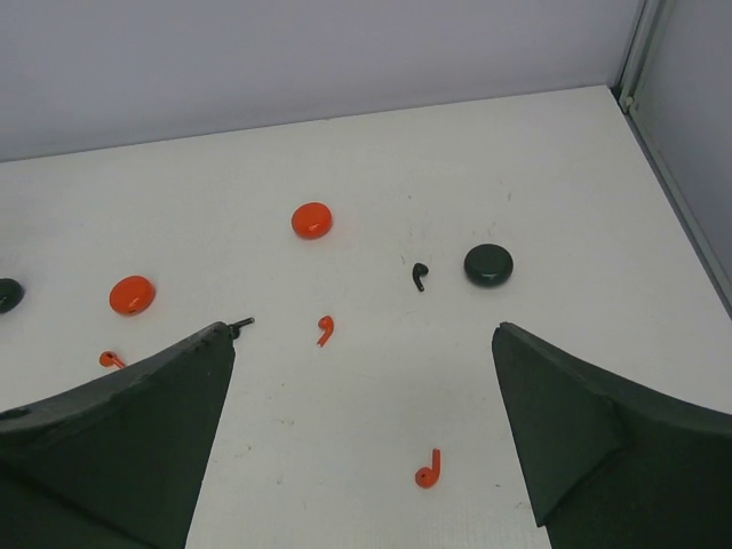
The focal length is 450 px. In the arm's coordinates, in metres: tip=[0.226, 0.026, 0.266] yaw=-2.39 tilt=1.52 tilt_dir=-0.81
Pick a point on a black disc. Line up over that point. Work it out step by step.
Black disc: at (488, 262)
Spot straight below the gripper: (418, 489)
Gap right in the image ~ 0.085 m
Gap up in the image ~ 0.207 m
Image right, in the arm's axes = (cos(yaw), sin(yaw)) = (cos(-2.39), sin(-2.39)) = (-0.731, -0.683)
Image up, in the arm's axes = (-sin(yaw), cos(yaw)) = (0.683, -0.731)
Move = gap right * image right + gap up * image up = 0.085 * (-0.731, -0.683) + 0.207 * (0.683, -0.731) = (0.079, -0.209) m
Goal = tip + move = (0.226, 0.026) + (0.079, -0.209) = (0.305, -0.183) m
Length of the move = sqrt(0.079**2 + (-0.209)**2) = 0.223 m
Lined up already (within 0.02 m)? 0.223 >= 0.02, so no
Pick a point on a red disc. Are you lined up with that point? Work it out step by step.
Red disc: at (311, 217)
Spot straight below the gripper: (418, 489)
Gap right in the image ~ -0.107 m
Gap up in the image ~ 0.297 m
Image right, in the arm's axes = (cos(yaw), sin(yaw)) = (cos(-2.39), sin(-2.39)) = (-0.731, -0.683)
Image up, in the arm's axes = (-sin(yaw), cos(yaw)) = (0.683, -0.731)
Move = gap right * image right + gap up * image up = -0.107 * (-0.731, -0.683) + 0.297 * (0.683, -0.731) = (0.281, -0.144) m
Goal = tip + move = (0.226, 0.026) + (0.281, -0.144) = (0.507, -0.118) m
Length of the move = sqrt(0.281**2 + (-0.144)**2) = 0.316 m
Lined up (within 0.02 m)? 0.316 >= 0.02, so no
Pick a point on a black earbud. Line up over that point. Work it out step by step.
Black earbud: at (420, 269)
Spot straight below the gripper: (418, 489)
Gap right in the image ~ 0.015 m
Gap up in the image ~ 0.213 m
Image right, in the arm's axes = (cos(yaw), sin(yaw)) = (cos(-2.39), sin(-2.39)) = (-0.731, -0.683)
Image up, in the arm's axes = (-sin(yaw), cos(yaw)) = (0.683, -0.731)
Move = gap right * image right + gap up * image up = 0.015 * (-0.731, -0.683) + 0.213 * (0.683, -0.731) = (0.135, -0.166) m
Goal = tip + move = (0.226, 0.026) + (0.135, -0.166) = (0.361, -0.140) m
Length of the move = sqrt(0.135**2 + (-0.166)**2) = 0.214 m
Lined up already (within 0.02 m)? 0.214 >= 0.02, so no
